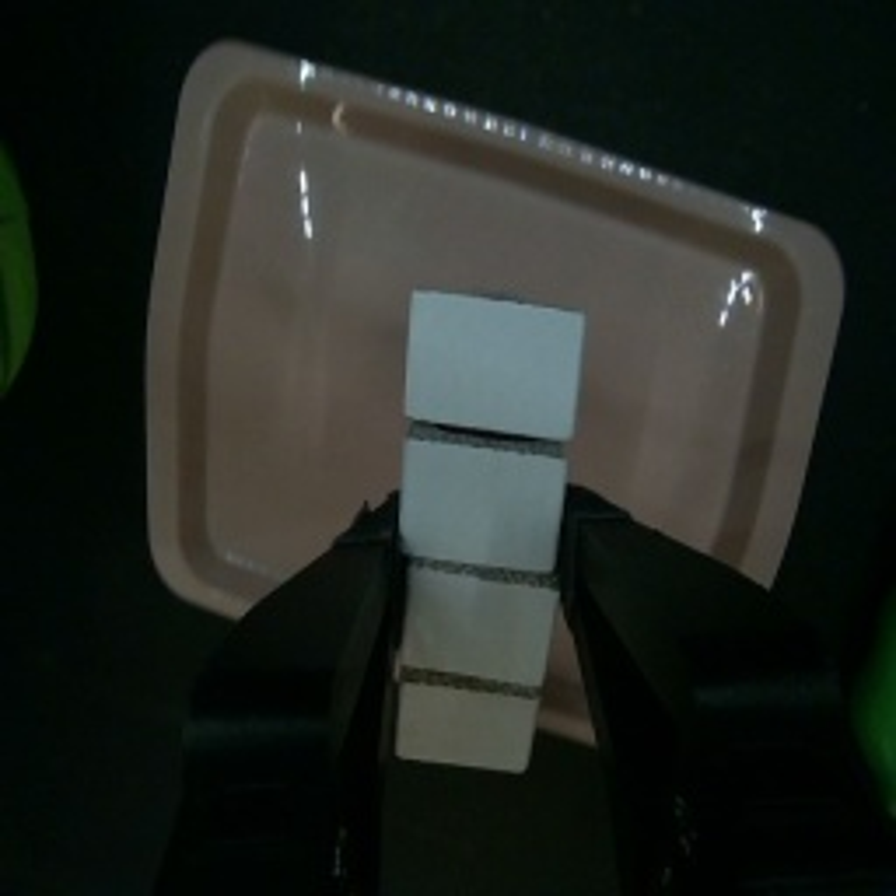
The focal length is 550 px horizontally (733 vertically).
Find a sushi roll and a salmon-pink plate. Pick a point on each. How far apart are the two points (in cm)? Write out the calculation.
Sushi roll: pixel (488, 421), depth: about 11.1 cm
Salmon-pink plate: pixel (316, 215), depth: about 19.2 cm
Offset across the image: about 7.9 cm
Depth offset = 19.2 - 11.1 = 8.1 cm
Total distance = sqrt(offset across the image^2 + depth offset^2) = sqrt(7.9^2 + 8.1^2) = 11.3 cm
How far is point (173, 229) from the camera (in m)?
0.19
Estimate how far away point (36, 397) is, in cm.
21.8
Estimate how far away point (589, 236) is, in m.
0.18
